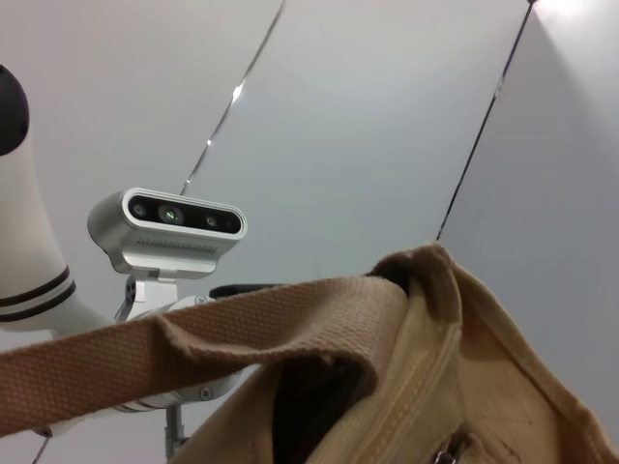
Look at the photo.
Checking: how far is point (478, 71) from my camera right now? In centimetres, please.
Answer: 107.6 cm.
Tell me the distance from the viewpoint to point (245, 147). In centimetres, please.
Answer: 86.8 cm.
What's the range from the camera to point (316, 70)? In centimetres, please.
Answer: 92.8 cm.
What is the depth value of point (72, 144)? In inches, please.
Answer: 30.0 in.
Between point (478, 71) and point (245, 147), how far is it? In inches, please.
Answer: 19.0 in.
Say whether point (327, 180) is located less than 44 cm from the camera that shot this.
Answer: No.
